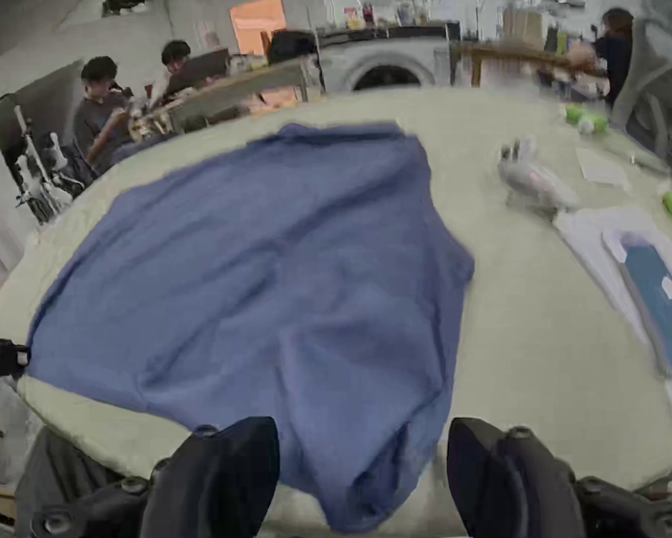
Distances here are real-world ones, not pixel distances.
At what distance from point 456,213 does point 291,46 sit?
1282mm

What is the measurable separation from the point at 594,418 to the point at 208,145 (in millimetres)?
921

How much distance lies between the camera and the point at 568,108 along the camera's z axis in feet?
1.51

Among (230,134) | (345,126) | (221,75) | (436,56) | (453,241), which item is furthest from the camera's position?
(221,75)

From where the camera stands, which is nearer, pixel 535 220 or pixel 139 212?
pixel 535 220

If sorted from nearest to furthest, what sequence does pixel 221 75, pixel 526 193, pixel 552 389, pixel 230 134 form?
pixel 552 389, pixel 526 193, pixel 230 134, pixel 221 75

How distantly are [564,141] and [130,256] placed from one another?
0.73 metres

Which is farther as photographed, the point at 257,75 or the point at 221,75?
the point at 221,75

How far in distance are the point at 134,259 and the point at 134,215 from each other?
174 mm

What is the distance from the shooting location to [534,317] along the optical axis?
160 mm

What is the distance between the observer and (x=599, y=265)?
17.1cm

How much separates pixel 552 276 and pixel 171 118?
5.765 ft

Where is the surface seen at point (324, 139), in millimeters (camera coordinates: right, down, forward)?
(-20, -201, 416)

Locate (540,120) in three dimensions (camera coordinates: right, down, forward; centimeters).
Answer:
(45.1, -35.4, 48.3)

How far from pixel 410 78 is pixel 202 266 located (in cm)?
133.2

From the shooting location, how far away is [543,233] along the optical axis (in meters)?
0.21

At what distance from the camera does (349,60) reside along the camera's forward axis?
1.10 metres

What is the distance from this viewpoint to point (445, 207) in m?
0.27

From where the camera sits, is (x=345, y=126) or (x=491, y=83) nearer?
(x=345, y=126)

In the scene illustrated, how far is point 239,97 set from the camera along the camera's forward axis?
1205mm

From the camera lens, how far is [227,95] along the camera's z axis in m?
1.16

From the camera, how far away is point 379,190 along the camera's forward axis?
28.7cm

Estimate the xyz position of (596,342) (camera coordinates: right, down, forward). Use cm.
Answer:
(17.3, 4.5, 13.2)
